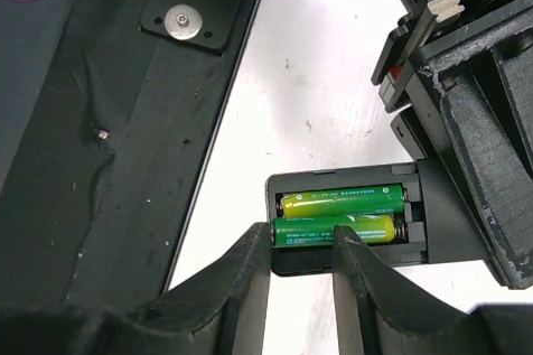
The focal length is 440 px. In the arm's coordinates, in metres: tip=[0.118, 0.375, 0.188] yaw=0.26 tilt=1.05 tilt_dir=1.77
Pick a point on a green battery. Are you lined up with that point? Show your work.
Green battery: at (370, 199)
Going straight down, the gripper lands at: (299, 237)
Error right in the image ~ 0.024 m
Error up in the image ~ 0.014 m
Image right, in the arm's axes = (cos(yaw), sin(yaw)) = (cos(0.26), sin(0.26)) = (0.966, 0.257)
Image up, in the arm's axes = (-sin(yaw), cos(yaw)) = (-0.257, 0.966)
Move = error right * image right + error up * image up = 0.024 * (0.966, 0.257) + 0.014 * (-0.257, 0.966) = (0.020, 0.020) m
New position = tip + move = (0.118, 0.375) + (0.020, 0.020) = (0.138, 0.395) m
Length of the move = sqrt(0.020**2 + 0.020**2) = 0.028 m
Lined up (within 0.02 m)? 0.028 >= 0.02, so no
